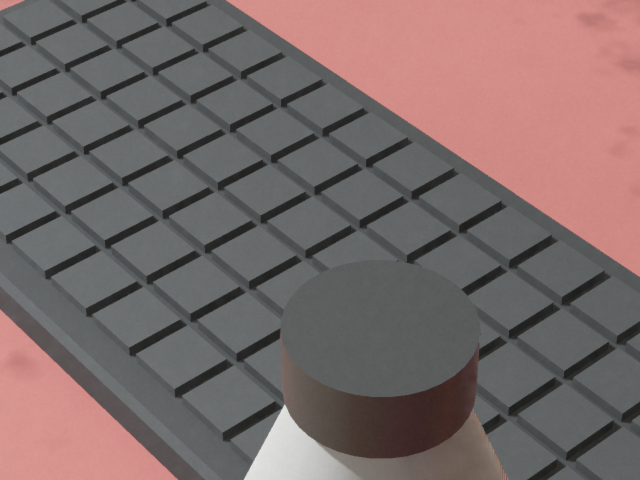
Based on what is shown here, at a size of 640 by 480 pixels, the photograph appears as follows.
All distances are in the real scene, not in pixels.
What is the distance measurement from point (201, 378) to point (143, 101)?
116 mm

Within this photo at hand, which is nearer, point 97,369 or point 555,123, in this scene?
point 97,369

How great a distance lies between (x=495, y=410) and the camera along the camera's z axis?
0.414m

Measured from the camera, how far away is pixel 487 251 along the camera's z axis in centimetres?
46.2

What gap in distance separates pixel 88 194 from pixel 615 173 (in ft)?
0.506

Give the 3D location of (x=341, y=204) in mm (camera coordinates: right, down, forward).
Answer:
(6, -10, 474)

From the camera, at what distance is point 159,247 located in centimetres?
46.0

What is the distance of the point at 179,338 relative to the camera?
0.434 meters

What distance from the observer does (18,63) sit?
1.727ft

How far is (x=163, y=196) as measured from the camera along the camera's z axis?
1.565 feet

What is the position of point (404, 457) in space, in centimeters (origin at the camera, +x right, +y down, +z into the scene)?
(1.3, 3.3, 26.1)

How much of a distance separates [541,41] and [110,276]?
0.184 meters

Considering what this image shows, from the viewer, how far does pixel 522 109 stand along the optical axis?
535 mm

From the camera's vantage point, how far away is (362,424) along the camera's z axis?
9.97 inches

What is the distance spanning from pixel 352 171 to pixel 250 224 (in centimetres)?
3.6

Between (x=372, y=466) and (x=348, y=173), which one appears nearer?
(x=372, y=466)

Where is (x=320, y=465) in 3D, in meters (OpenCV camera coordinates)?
(0.000, 0.034, 0.264)

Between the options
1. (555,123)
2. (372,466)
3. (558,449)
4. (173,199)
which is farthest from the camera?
(555,123)

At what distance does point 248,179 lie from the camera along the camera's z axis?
48.2 cm

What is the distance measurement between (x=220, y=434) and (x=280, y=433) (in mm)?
139

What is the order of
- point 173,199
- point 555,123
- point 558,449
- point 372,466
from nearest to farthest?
1. point 372,466
2. point 558,449
3. point 173,199
4. point 555,123

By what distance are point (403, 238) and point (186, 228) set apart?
0.058 meters
